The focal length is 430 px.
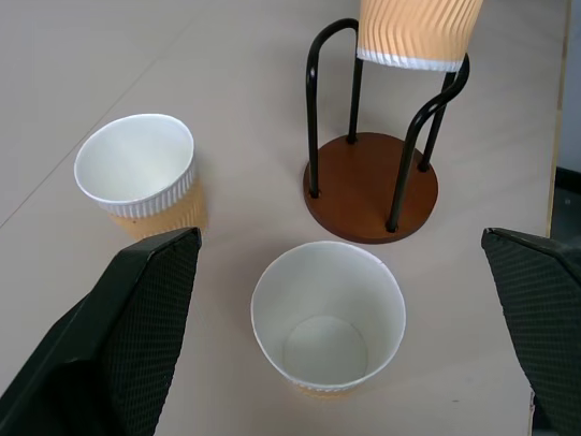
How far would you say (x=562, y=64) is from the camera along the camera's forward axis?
1.290 ft

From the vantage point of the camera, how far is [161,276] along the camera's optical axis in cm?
8.0

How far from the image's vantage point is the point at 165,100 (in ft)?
1.336

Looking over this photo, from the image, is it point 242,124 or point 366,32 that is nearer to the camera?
point 366,32

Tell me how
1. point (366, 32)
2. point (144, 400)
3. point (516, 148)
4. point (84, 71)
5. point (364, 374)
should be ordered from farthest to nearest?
point (84, 71)
point (516, 148)
point (364, 374)
point (366, 32)
point (144, 400)

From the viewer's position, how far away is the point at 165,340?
0.081 meters

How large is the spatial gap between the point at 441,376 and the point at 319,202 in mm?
145

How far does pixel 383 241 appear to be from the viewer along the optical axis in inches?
12.02

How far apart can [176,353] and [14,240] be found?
31.3cm

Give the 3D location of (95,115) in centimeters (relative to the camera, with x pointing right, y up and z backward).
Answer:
(-18.7, 9.9, -40.3)

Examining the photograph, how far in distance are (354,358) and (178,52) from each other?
0.358 m

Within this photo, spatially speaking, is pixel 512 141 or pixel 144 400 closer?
pixel 144 400

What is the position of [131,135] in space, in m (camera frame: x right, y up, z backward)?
(-0.105, 0.055, -0.280)

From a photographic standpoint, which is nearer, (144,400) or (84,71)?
(144,400)

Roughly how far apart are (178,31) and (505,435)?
473mm

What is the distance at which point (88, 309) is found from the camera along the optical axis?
66 mm

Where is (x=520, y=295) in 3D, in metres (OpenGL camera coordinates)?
(0.048, -0.016, -0.088)

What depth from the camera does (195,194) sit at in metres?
0.277

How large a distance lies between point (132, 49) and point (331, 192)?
0.954ft

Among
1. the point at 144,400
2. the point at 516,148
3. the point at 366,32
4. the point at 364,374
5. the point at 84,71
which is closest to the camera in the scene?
the point at 144,400

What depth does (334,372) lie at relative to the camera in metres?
0.262

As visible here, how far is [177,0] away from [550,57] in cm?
41.5

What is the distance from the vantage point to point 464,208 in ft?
1.046
